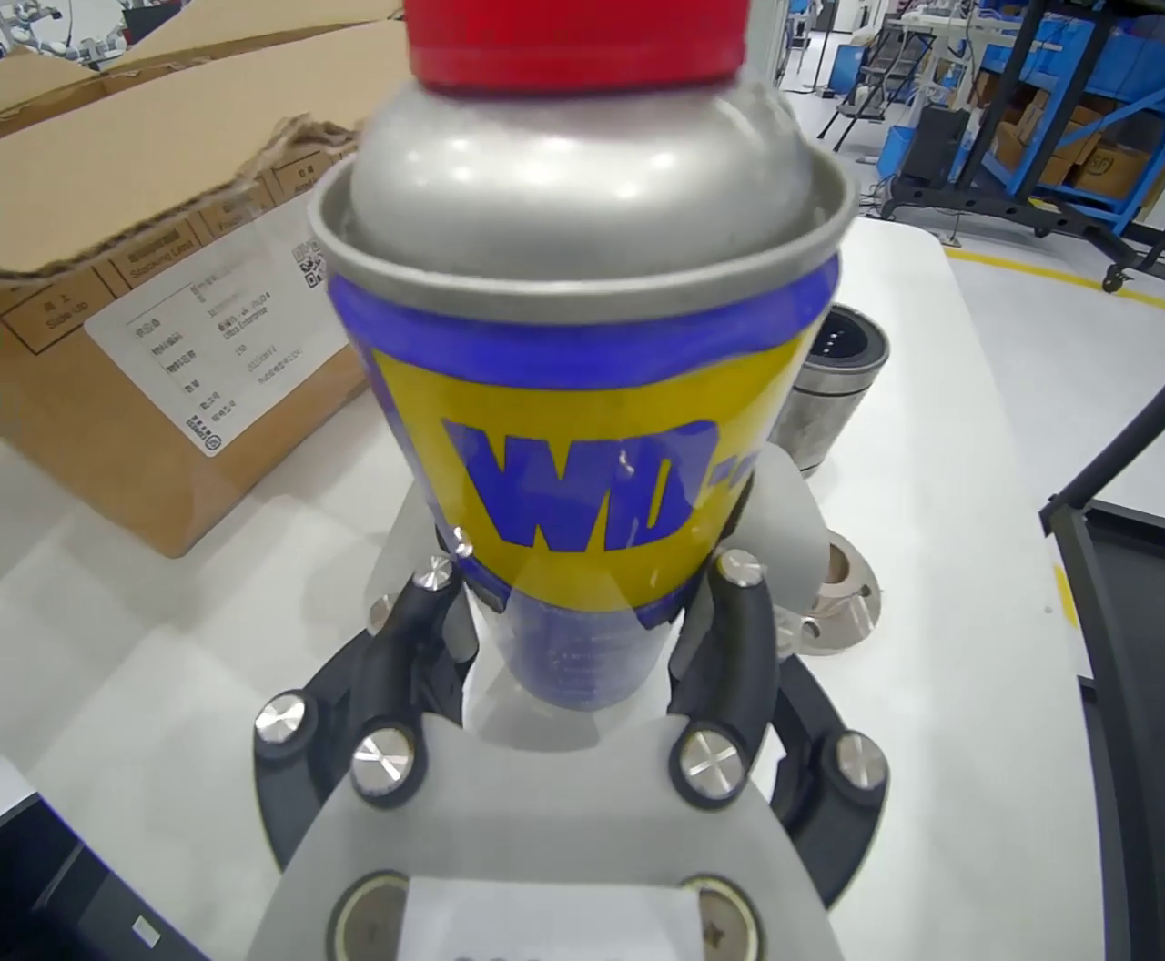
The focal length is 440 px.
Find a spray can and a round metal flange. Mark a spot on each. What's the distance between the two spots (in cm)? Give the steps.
Spray can: pixel (580, 248), depth ≈ 4.0 cm
Round metal flange: pixel (843, 615), depth ≈ 15.4 cm
Difference across the image ≈ 12.5 cm
Depth difference = 15.4 − 4.0 = 11.4 cm
Straight-line distance = √(difference across the image² + depth difference²) = √(12.5² + 11.4²) = 16.9 cm
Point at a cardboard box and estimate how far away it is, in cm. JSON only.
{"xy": [171, 338], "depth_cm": 16.6}
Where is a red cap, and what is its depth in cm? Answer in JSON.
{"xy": [467, 45], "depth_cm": 3.7}
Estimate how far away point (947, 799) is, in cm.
12.7
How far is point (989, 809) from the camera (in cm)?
12.4
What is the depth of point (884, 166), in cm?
239.7
